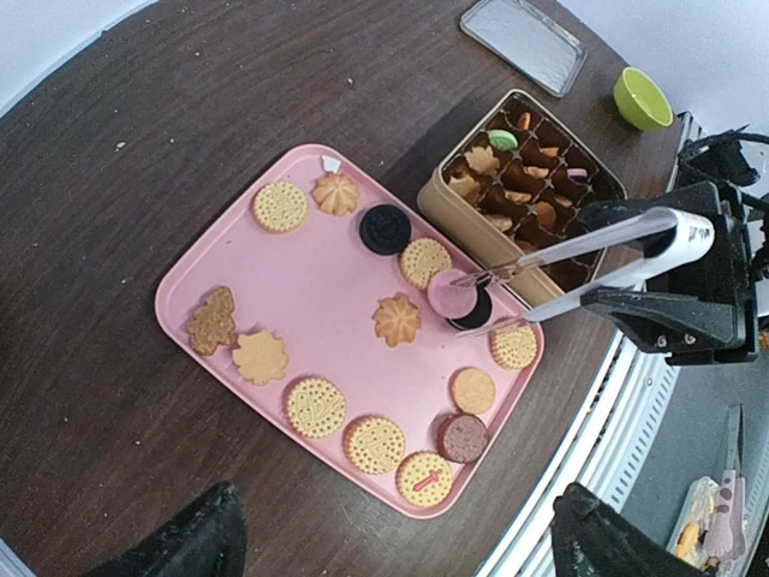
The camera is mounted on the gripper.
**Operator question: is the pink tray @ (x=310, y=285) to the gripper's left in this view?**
yes

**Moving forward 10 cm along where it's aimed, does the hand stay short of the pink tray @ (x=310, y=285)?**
yes

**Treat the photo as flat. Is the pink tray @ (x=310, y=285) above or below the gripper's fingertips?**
above

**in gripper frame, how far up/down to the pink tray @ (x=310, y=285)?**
down 4.0 cm

